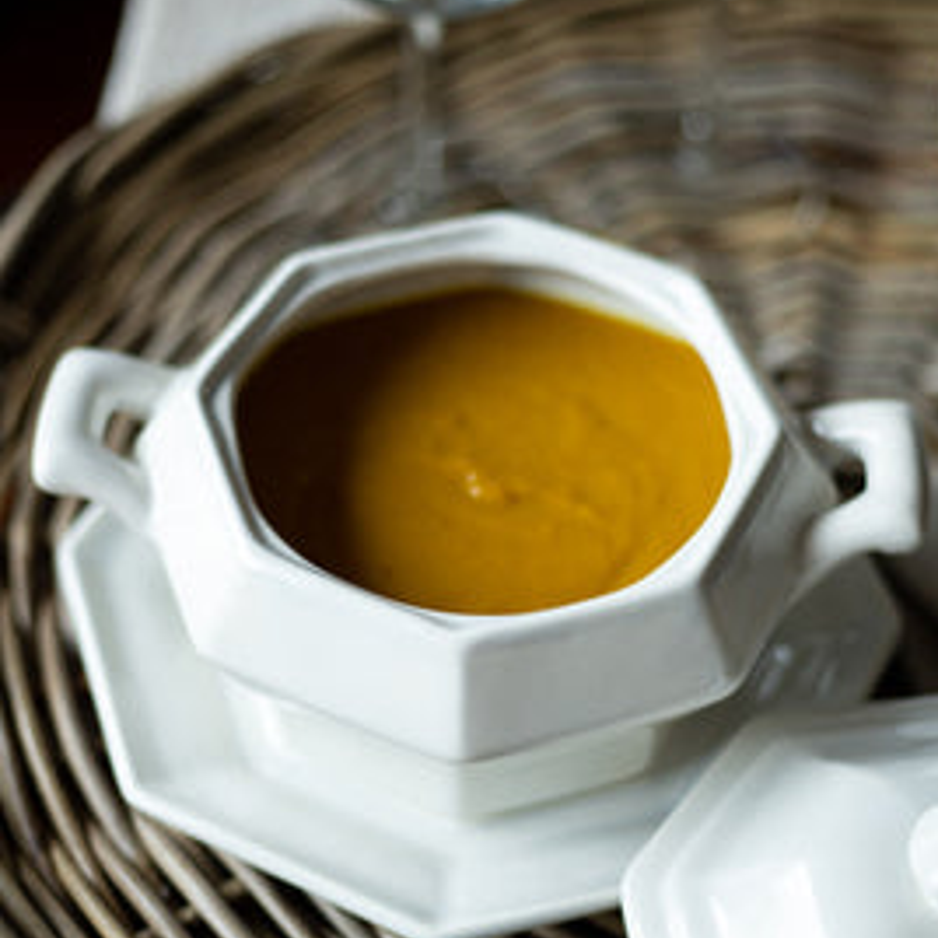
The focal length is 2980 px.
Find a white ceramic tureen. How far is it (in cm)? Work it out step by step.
Location: (442, 649)
Edges: (36, 474), (911, 544)
Span in the image = sqrt((911 - 36)^2 + (544 - 474)^2) = 878 px
Real span ≈ 23.8 cm
Distance = focal length * real span / span in the image = 2980 * 23.8 / 878 = 80.8 cm
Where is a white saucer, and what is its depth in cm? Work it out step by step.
Location: (376, 827)
Edges: (110, 743), (852, 701)
Span in the image = sqrt((852 - 110)^2 + (743 - 701)^2) = 743 px
Real span ≈ 21.0 cm
Distance = focal length * real span / span in the image = 2980 * 21.0 / 743 = 84.2 cm
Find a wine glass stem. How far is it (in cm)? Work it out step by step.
Location: (425, 110)
Edges: (421, 12), (425, 208)
Span in the image = sqrt((425 - 421)^2 + (208 - 12)^2) = 196 px
Real span ≈ 7.0 cm
Distance = focal length * real span / span in the image = 2980 * 7.0 / 196 = 106.4 cm
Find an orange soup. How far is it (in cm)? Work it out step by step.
Location: (484, 449)
Edges: (239, 442), (726, 456)
Span in the image = sqrt((726 - 239)^2 + (456 - 442)^2) = 487 px
Real span ≈ 13.8 cm
Distance = focal length * real span / span in the image = 2980 * 13.8 / 487 = 84.4 cm
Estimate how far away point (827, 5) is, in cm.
113.5
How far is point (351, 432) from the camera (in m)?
0.853
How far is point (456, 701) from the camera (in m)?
0.784
